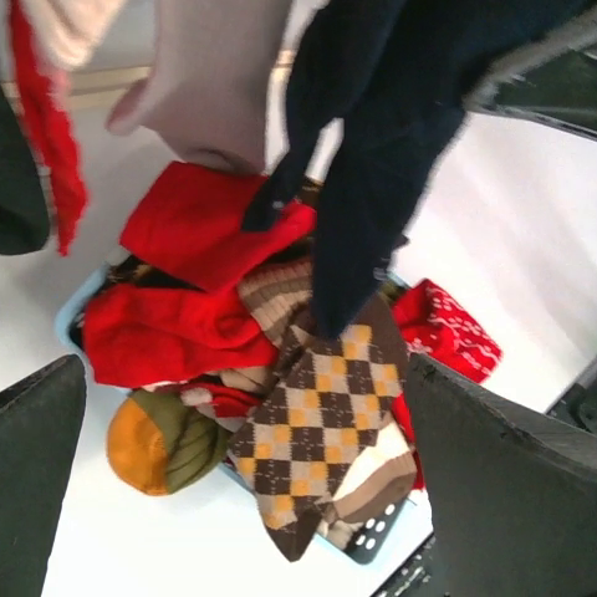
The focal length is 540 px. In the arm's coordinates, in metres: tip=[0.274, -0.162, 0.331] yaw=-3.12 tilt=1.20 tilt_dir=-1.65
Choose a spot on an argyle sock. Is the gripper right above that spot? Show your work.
Argyle sock: at (330, 411)
Where the gripper would land: (169, 426)
Error right in the picture ≈ 0.101 m
Error up in the picture ≈ 0.008 m
Picture right, in the arm's axes = (cos(yaw), sin(yaw)) = (cos(-3.12), sin(-3.12)) = (-1.000, -0.022)
Picture up, in the arm's axes = (-sin(yaw), cos(yaw)) = (0.022, -1.000)
Move = error right · picture right + error up · picture up = 0.101 · (-1.000, -0.022) + 0.008 · (0.022, -1.000) = (-0.101, -0.010) m
Target = tip + move = (0.274, -0.162) + (-0.101, -0.010) = (0.173, -0.172) m
Length of the move = √((-0.101)² + (-0.010)²) = 0.101 m
Lined up (within 0.02 m)? 0.101 ≥ 0.02, so no
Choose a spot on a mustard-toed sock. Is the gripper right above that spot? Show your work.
Mustard-toed sock: at (156, 442)
Where the gripper would land: (169, 426)
Error right in the picture ≈ -0.008 m
Error up in the picture ≈ -0.011 m
Picture right, in the arm's axes = (cos(yaw), sin(yaw)) = (cos(-3.12), sin(-3.12)) = (-1.000, -0.022)
Picture up, in the arm's axes = (-sin(yaw), cos(yaw)) = (0.022, -1.000)
Move = error right · picture right + error up · picture up = -0.008 · (-1.000, -0.022) + (-0.011) · (0.022, -1.000) = (0.008, 0.011) m
Target = tip + move = (0.274, -0.162) + (0.008, 0.011) = (0.282, -0.151) m
Length of the move = √(0.008² + 0.011²) = 0.014 m
Lined up (within 0.02 m)? 0.014 < 0.02, so yes
